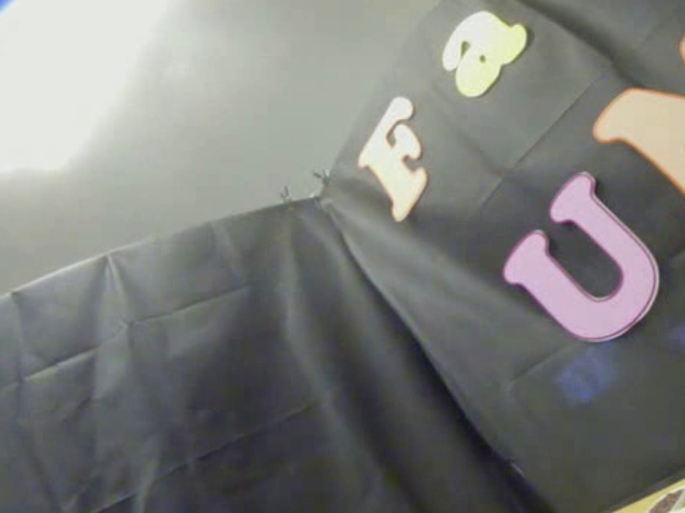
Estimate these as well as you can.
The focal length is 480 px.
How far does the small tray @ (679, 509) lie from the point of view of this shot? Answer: Depth: 47 centimeters.
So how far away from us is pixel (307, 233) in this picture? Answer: Roughly 157 centimeters from the viewpoint.
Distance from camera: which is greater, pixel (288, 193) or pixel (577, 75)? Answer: Pixel (288, 193), by depth.
